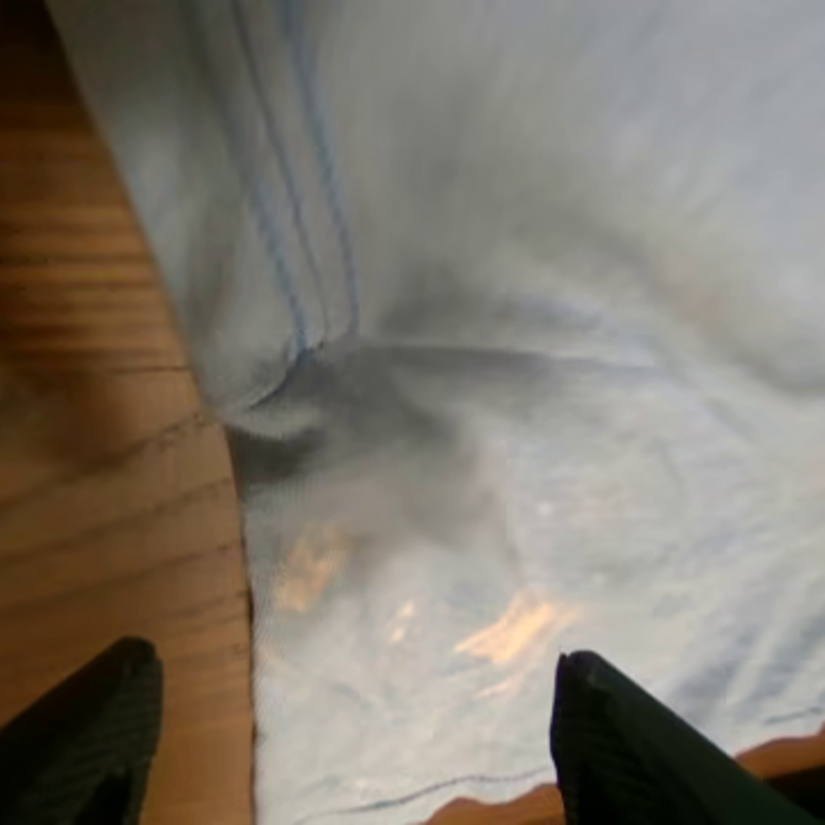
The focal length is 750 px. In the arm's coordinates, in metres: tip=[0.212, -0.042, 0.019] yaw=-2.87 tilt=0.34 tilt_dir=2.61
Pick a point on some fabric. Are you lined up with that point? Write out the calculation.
Fabric: at (626, 273)
Going straight down, the gripper lands at: (309, 493)
Error right in the picture ≈ 0.046 m
Error up in the picture ≈ 0.035 m
Picture right, in the arm's axes = (cos(yaw), sin(yaw)) = (cos(-2.87), sin(-2.87)) = (-0.963, -0.268)
Picture up, in the arm's axes = (-sin(yaw), cos(yaw)) = (0.268, -0.963)
Move = error right × picture right + error up × picture up = 0.046 × (-0.963, -0.268) + 0.035 × (0.268, -0.963) = (-0.035, -0.046) m
New position = tip + move = (0.212, -0.042) + (-0.035, -0.046) = (0.177, -0.088) m
Length of the move = √((-0.035)² + (-0.046)²) = 0.058 m
Lined up (within 0.02 m)? 0.058 ≥ 0.02, so no
